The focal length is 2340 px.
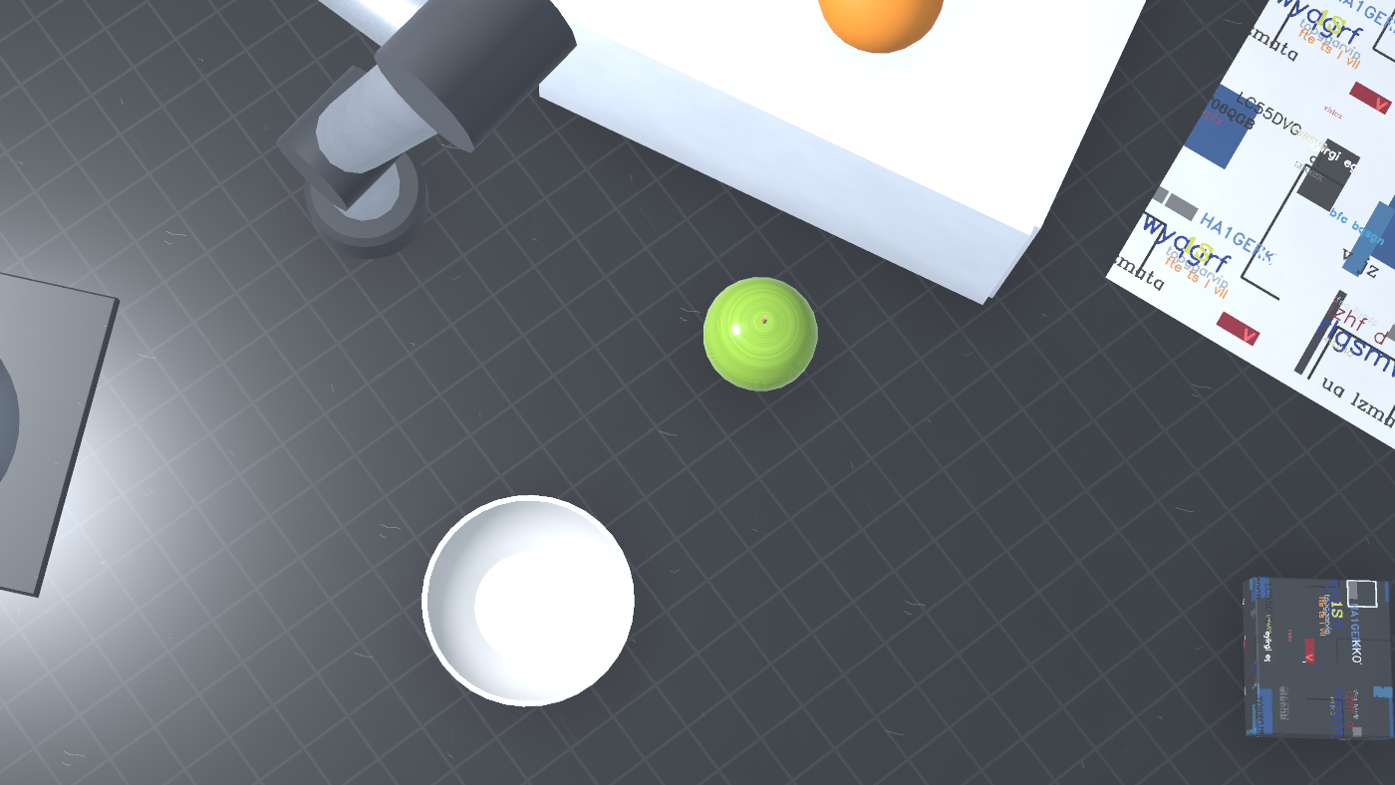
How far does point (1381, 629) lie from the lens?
1.324 metres

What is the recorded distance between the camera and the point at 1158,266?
139.0 cm

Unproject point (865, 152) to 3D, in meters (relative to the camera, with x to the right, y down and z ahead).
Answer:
(0.089, -0.127, 1.238)

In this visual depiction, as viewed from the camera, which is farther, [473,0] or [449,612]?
[449,612]

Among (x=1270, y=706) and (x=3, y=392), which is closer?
(x=3, y=392)

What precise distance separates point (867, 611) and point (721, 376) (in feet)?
0.519

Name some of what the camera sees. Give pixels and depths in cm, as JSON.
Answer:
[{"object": "bowl", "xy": [527, 601], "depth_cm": 132.8}]

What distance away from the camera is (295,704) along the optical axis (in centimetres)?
131.4

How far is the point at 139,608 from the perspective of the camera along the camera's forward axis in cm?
132.1

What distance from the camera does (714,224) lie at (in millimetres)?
1383

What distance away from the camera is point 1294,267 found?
4.574 ft

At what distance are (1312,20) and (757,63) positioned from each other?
391mm

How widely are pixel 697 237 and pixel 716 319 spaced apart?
7.9 cm

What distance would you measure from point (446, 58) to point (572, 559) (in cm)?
50.9

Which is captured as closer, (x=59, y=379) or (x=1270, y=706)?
(x=59, y=379)

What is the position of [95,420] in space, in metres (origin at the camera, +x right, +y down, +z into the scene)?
(-0.345, 0.016, 1.342)

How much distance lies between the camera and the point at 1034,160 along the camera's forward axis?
1242 mm

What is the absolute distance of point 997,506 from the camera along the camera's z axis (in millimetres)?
1356
